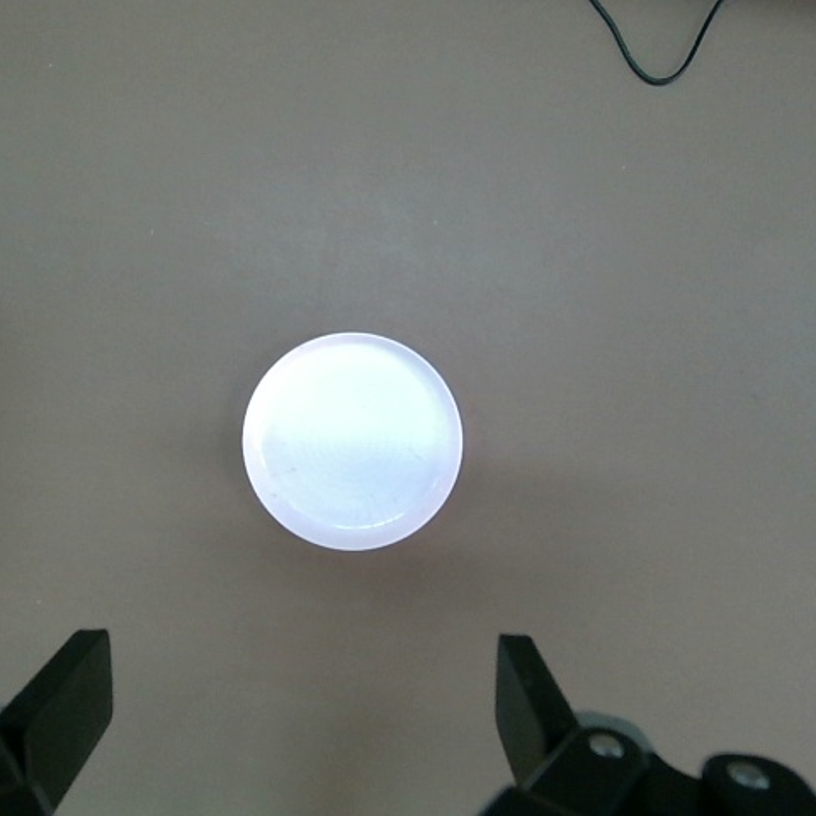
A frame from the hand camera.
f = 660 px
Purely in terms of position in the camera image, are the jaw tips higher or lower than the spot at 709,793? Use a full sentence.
In the camera image, the jaw tips appear higher than the spot at 709,793.
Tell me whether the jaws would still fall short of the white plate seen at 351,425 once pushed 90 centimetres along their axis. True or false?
false
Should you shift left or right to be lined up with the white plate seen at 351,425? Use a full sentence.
In the photo, the white plate seen at 351,425 is found to the right of the gripper.
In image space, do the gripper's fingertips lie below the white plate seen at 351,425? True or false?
True.
